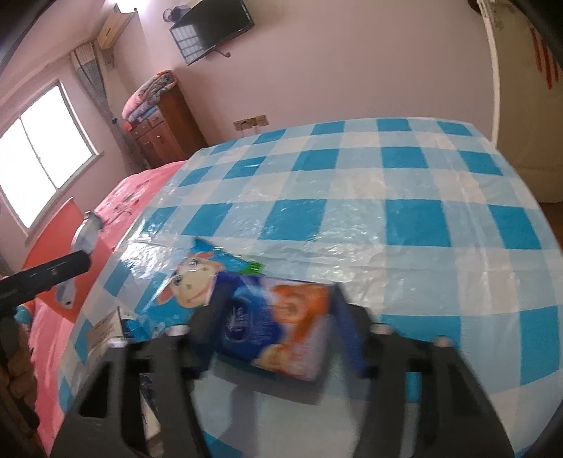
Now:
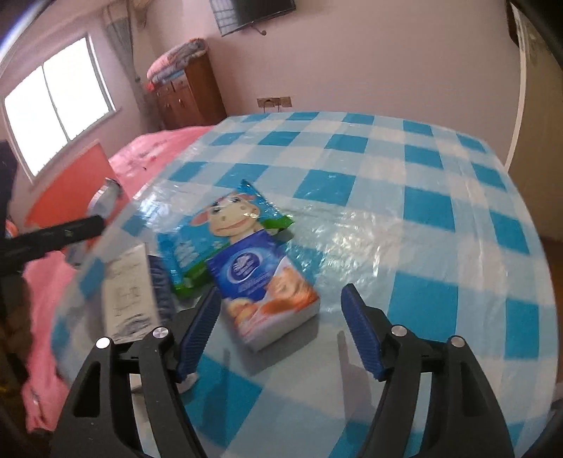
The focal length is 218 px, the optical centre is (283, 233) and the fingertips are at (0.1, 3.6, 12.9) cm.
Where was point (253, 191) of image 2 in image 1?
[210, 246]
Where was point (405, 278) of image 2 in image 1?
[394, 319]
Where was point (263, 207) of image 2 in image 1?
[226, 260]
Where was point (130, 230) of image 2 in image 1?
[112, 288]
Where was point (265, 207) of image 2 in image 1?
[228, 259]
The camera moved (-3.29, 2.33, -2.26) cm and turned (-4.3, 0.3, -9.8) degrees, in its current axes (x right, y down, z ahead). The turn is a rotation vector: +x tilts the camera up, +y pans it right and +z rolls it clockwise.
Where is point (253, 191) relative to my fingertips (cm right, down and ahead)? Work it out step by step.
Match in image 1: (210, 246)
Lens distortion: small
With the camera's turn undone = (210, 246) rotated by (4.3, -0.3, 9.8) degrees = (209, 217)
Disparity in x = 209 - 253 = -44 px
Pixels from centre = 209 - 283 = -74 px
Depth = (focal length * move right - pixels from centre * move ahead) / disparity = (218 * (-3.29) - (-74) * (-2.26)) / (-44) = (-717.22 - 167.24) / (-44) = -884.46 / (-44) = 20.1 cm
Right of the camera = (x - centre x) * depth / focal length = (253 - 283) * 20.1 / 218 = -2.8 cm
Down from the camera = (y - centre y) * depth / focal length = (191 - 233) * 20.1 / 218 = -3.9 cm
Offset = (right, down, depth) - fingertips = (-2.8, -3.9, 20.1) - (0.1, 3.6, 12.9) = (-2.9, -7.5, 7.2) cm
Is that point where the fingertips would close? no
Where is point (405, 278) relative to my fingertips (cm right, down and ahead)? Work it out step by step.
Match in image 1: (394, 319)
Lens distortion: too large to triangulate
Depth: about 14.1 cm
Right of the camera: about 9.1 cm
Down from the camera: about 3.3 cm
Offset = (right, down, depth) - fingertips = (9.1, 3.3, 14.1) - (0.1, 3.6, 12.9) = (9.0, -0.3, 1.2) cm
Is that point where the fingertips would close? no
